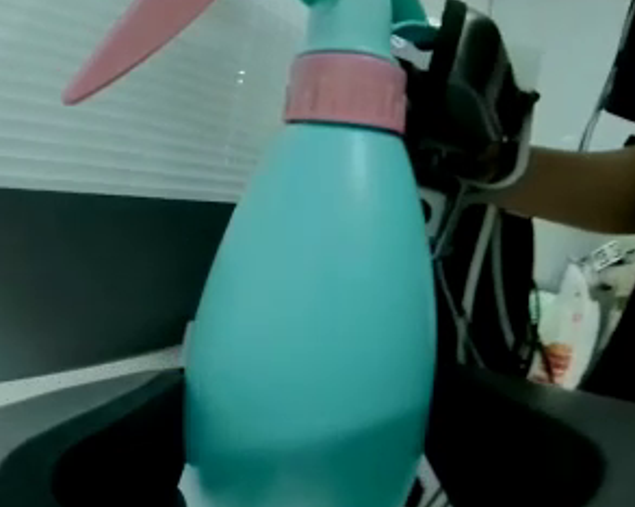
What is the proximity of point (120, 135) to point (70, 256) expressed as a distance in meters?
0.17

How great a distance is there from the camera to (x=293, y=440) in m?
0.07

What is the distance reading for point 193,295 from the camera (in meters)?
0.51

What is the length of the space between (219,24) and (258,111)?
16.4 cm

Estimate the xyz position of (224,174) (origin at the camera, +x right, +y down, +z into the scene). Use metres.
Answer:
(-0.159, -0.133, 0.530)

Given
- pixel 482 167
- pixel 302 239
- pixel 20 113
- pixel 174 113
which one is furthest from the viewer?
pixel 174 113

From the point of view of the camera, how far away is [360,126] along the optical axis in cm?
6.7

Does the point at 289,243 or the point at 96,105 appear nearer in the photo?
the point at 289,243

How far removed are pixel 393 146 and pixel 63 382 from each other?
0.52 metres

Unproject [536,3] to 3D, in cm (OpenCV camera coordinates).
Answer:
(120.9, -130.5, 127.0)

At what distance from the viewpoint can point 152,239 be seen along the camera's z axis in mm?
423

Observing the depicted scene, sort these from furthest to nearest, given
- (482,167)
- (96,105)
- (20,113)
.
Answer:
(96,105)
(20,113)
(482,167)

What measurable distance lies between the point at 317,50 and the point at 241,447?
0.09m

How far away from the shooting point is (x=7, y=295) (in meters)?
0.29

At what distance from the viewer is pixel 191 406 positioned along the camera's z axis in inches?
2.92

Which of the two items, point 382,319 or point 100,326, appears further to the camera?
point 100,326

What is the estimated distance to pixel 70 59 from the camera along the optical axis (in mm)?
293

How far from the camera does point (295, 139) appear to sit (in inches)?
2.69

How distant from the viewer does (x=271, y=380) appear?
6.4 centimetres

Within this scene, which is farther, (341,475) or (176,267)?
(176,267)

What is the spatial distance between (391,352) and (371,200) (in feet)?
0.10

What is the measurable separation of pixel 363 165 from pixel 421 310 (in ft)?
0.12

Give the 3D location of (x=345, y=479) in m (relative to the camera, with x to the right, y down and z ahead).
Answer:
(0.007, 0.051, 0.067)
